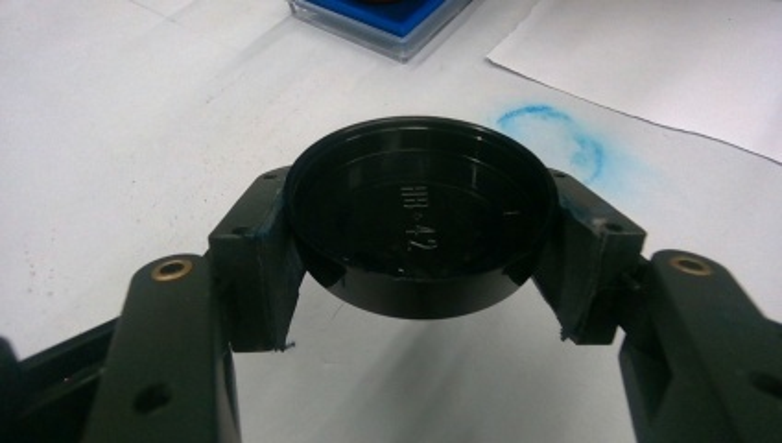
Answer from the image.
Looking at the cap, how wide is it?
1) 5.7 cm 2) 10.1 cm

1

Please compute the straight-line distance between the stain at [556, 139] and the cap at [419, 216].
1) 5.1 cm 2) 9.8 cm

2

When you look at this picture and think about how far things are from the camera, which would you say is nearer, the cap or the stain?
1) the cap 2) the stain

1

